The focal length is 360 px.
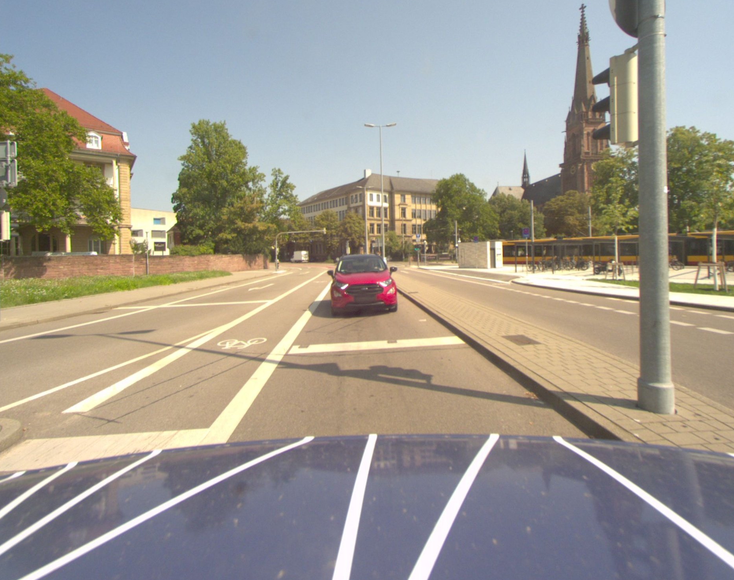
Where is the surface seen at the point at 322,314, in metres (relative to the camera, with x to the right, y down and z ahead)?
(-1.30, 0.69, 10.80)

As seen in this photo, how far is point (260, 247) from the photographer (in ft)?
163

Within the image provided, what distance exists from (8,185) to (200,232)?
58754mm

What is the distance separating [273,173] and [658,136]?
5548 centimetres

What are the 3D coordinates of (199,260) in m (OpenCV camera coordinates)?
(-19.48, -3.50, 42.17)

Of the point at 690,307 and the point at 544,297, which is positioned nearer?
the point at 690,307

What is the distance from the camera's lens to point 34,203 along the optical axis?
1129 inches

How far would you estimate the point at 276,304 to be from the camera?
1362 centimetres

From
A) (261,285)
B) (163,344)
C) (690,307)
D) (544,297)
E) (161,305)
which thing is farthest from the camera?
(261,285)

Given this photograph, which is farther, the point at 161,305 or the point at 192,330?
the point at 161,305

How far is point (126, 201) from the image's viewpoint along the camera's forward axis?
152ft

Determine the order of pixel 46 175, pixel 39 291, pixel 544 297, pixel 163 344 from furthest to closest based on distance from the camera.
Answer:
pixel 46 175 → pixel 39 291 → pixel 544 297 → pixel 163 344

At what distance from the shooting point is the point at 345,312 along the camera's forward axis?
29.3 feet

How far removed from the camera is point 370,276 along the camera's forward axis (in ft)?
32.0

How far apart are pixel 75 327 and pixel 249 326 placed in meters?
5.43

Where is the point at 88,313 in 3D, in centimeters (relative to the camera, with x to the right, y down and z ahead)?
(-967, 76, 1285)

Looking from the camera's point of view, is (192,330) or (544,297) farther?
(544,297)

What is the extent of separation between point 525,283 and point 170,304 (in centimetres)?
1626

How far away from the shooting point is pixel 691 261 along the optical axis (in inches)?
1270

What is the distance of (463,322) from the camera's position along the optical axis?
783 centimetres

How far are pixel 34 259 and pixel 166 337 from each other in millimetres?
34306

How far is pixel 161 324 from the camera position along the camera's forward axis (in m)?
10.5

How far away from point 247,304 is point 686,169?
224ft
